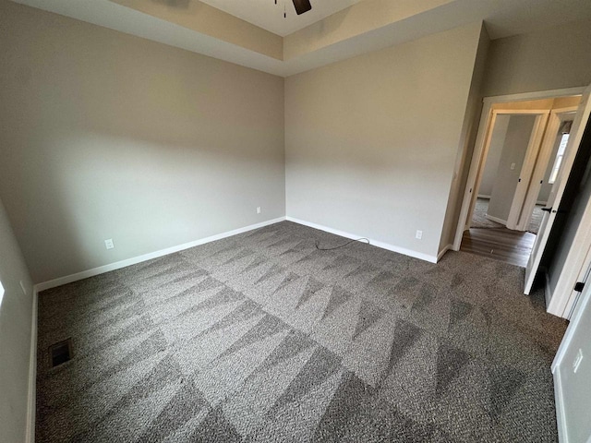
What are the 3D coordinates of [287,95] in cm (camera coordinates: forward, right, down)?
(405, -14, -224)

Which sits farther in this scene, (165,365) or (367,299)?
(367,299)

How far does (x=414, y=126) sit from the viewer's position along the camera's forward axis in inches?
110

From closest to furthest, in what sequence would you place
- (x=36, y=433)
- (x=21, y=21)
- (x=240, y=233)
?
(x=36, y=433) < (x=21, y=21) < (x=240, y=233)

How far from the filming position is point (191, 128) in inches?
120

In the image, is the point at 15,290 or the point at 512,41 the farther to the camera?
the point at 512,41

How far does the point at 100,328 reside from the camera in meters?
1.87

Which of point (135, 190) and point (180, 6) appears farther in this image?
point (135, 190)

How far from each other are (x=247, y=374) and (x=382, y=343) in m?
1.00

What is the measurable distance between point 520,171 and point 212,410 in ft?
18.9

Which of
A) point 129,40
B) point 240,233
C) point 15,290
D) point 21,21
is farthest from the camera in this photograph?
point 240,233

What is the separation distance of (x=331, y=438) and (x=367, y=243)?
8.81 ft

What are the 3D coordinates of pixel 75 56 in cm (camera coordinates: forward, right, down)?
(218, -211, -158)

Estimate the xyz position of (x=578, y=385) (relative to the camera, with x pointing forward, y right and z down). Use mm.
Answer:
(1144, 1420, 822)

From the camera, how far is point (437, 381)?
143 centimetres

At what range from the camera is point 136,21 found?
7.16 feet

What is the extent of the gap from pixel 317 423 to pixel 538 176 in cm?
528

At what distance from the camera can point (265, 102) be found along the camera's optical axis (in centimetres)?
383

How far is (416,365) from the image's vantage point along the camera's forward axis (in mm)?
1539

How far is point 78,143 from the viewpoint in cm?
233

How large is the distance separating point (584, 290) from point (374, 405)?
150 cm

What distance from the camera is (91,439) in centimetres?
116

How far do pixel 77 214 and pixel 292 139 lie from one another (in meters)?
3.21
